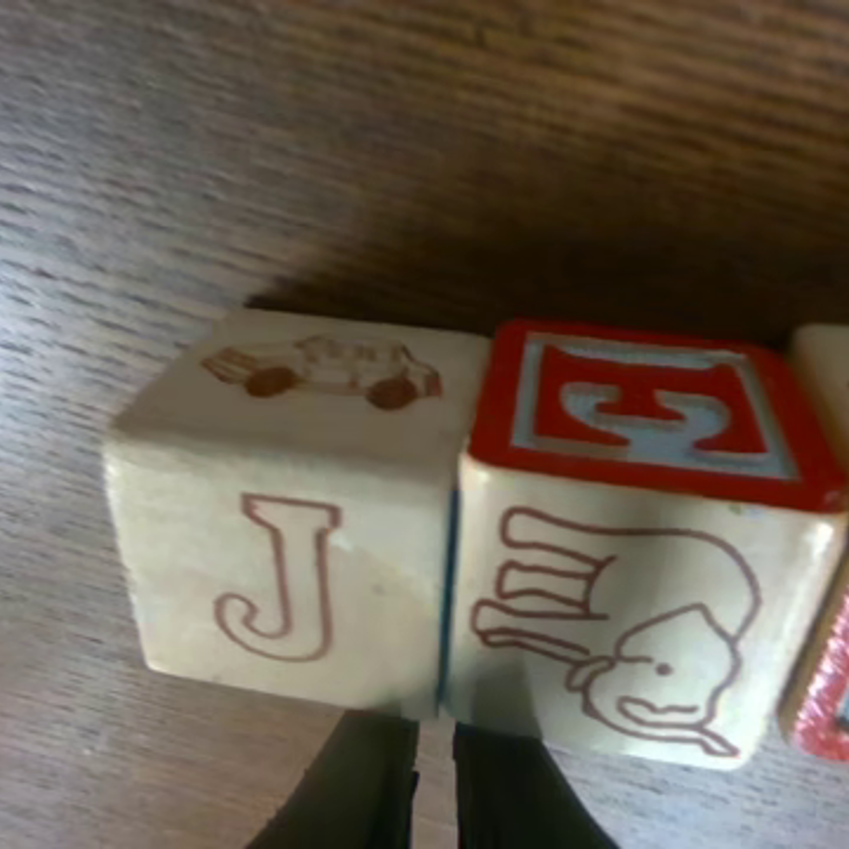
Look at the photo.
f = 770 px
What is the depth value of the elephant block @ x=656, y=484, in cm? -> 5.7 cm
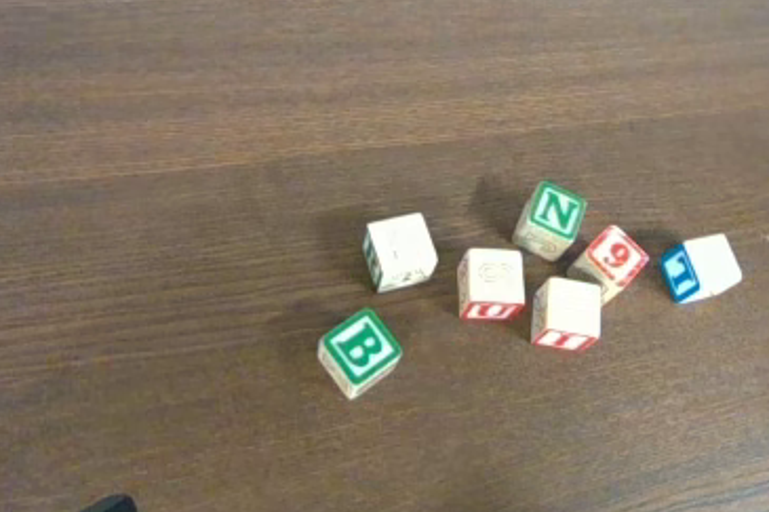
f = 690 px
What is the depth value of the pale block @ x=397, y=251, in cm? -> 35.8 cm
